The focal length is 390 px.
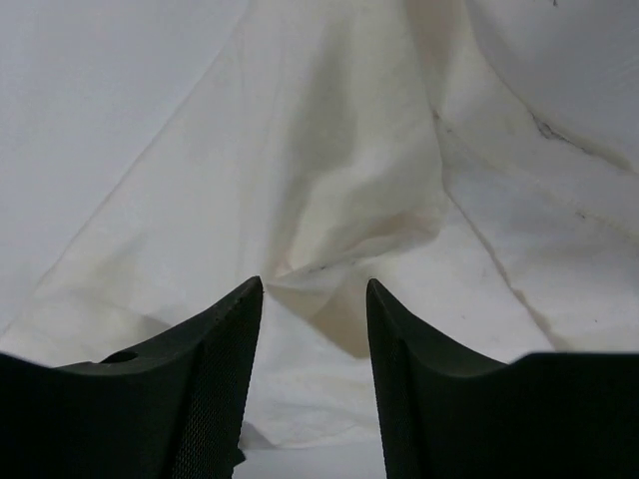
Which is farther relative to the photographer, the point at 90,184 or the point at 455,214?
the point at 90,184

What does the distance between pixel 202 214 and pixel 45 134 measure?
13.3 cm

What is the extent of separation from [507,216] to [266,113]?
116 millimetres

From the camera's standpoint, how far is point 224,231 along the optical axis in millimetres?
232

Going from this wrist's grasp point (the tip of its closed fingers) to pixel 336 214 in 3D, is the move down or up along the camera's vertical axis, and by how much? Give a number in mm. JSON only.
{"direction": "up", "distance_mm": 30}

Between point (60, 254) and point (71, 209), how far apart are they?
0.228ft

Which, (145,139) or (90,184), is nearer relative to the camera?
(145,139)

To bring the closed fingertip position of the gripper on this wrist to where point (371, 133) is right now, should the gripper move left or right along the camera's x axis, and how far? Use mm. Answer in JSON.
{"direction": "right", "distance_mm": 24}

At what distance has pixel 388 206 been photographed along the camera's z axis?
17.8cm

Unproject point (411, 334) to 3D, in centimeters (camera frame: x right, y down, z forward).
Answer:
(1.9, 2.3, 9.1)

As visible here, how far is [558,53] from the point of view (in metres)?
0.127

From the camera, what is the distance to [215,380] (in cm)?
8.8

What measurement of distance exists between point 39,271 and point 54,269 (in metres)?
0.035

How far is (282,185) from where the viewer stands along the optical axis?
19.7cm

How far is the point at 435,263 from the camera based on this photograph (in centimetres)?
18.2

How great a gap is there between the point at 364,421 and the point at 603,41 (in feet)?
0.770

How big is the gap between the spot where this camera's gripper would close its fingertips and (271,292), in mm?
86

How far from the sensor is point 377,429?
0.857 ft

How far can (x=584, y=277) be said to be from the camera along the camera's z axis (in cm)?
15.6

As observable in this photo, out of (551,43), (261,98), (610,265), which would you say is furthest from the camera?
(261,98)

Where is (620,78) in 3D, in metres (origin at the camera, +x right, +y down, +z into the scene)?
(0.093, -0.051, 0.124)

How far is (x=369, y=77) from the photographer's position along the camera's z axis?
156 millimetres

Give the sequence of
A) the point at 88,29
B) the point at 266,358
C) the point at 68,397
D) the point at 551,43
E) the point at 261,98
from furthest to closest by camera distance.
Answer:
1. the point at 266,358
2. the point at 88,29
3. the point at 261,98
4. the point at 551,43
5. the point at 68,397

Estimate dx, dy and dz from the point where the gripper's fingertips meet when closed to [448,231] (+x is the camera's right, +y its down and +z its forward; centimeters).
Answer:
(5.9, -2.2, 2.3)

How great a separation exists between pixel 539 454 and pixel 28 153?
1.158 feet

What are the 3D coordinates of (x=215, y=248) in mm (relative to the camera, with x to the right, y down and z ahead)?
(-70, 8, 243)

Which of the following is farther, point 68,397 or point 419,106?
point 419,106
